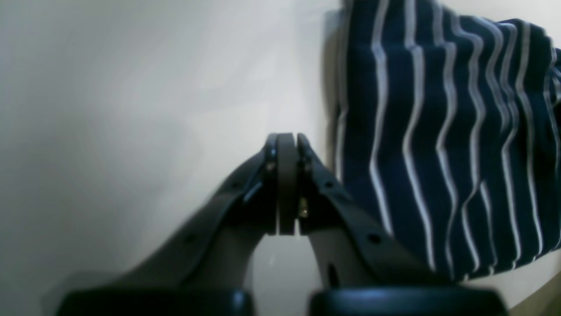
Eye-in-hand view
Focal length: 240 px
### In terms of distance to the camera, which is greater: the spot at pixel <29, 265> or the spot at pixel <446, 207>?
The spot at pixel <446, 207>

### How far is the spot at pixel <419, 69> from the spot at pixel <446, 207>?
4.2 in

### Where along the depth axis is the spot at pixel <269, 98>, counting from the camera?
6.3 in

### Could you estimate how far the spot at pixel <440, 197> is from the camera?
7.1 in

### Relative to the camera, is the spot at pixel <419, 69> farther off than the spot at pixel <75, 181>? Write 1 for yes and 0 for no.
1

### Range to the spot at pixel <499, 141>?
8.1 in

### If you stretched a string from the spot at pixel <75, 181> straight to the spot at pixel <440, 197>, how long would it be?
9.4 in

